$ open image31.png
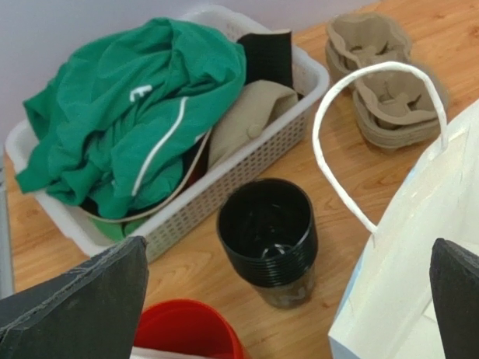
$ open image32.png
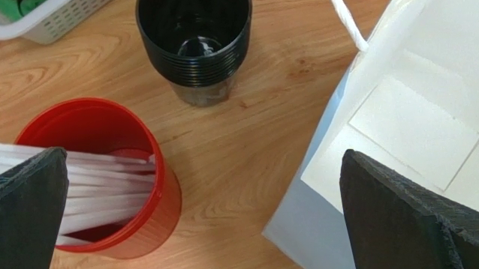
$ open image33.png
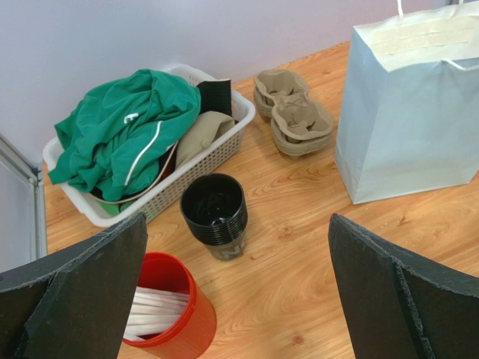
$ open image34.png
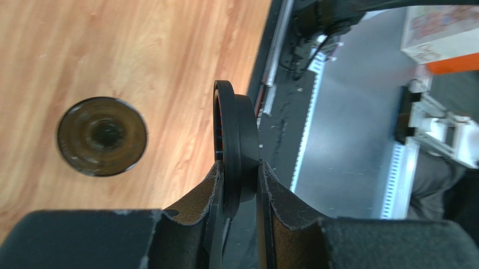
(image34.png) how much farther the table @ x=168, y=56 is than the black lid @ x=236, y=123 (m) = 0.263
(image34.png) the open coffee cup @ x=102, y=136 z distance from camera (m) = 0.344
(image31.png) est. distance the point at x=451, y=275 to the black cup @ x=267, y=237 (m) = 0.406
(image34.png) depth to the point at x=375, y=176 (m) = 0.655
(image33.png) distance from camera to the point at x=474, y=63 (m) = 0.363
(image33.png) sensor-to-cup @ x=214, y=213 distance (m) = 0.519
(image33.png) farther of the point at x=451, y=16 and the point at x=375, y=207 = point at x=375, y=207
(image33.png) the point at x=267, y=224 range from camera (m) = 0.575
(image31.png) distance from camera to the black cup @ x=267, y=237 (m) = 0.528
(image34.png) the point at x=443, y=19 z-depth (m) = 0.619
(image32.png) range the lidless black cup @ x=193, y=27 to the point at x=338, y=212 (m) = 0.276
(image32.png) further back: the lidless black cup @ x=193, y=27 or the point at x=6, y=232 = lidless black cup @ x=193, y=27
